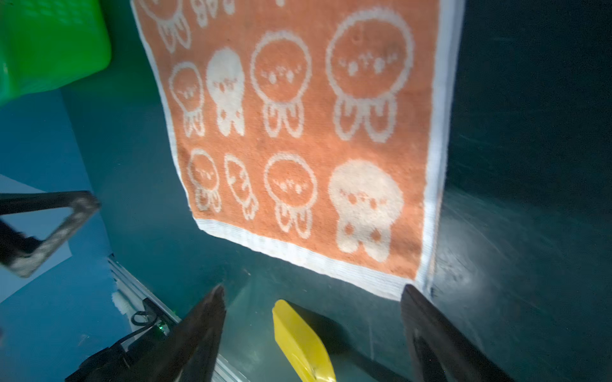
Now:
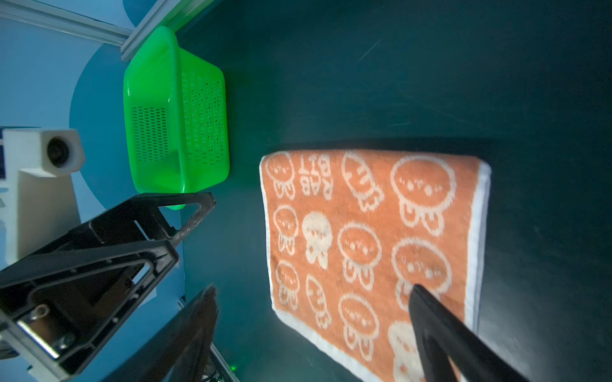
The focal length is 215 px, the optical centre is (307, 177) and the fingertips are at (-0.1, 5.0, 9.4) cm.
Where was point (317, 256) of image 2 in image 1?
[232, 120]
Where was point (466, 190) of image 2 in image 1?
out of view
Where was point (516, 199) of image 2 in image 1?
out of view
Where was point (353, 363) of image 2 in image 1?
[290, 249]
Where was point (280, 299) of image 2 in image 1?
[199, 205]
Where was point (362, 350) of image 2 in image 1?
[299, 227]
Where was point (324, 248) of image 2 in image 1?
[238, 102]
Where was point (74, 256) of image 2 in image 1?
out of view
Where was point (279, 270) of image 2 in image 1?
[193, 167]
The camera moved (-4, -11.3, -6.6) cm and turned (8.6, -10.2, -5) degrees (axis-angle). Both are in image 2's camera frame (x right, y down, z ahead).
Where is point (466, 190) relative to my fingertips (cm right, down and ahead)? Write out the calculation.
Same point in image 1: out of view, so can't triangulate
Estimated depth ≈ 14.7 cm
Right of the camera = (x - centre x) · depth / focal length = (466 - 307) · 14.7 / 215 = 10.9 cm
Down from the camera = (y - centre y) · depth / focal length = (190 - 177) · 14.7 / 215 = 0.9 cm
From the fingertips = (right, down, depth) - fingertips = (10.9, 0.9, 14.7) - (-0.1, 5.0, 9.4) = (11.0, -4.1, 5.3) cm
Between the fingers? no
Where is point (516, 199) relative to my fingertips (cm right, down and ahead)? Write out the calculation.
Same point in image 1: out of view, so can't triangulate
Estimated depth ≈ 15.0 cm
Right of the camera = (x - centre x) · depth / focal length = (516 - 307) · 15.0 / 215 = 14.6 cm
Down from the camera = (y - centre y) · depth / focal length = (199 - 177) · 15.0 / 215 = 1.5 cm
From the fingertips = (right, down, depth) - fingertips = (14.6, 1.5, 15.0) - (-0.1, 5.0, 9.4) = (14.7, -3.5, 5.6) cm
Between the fingers? no
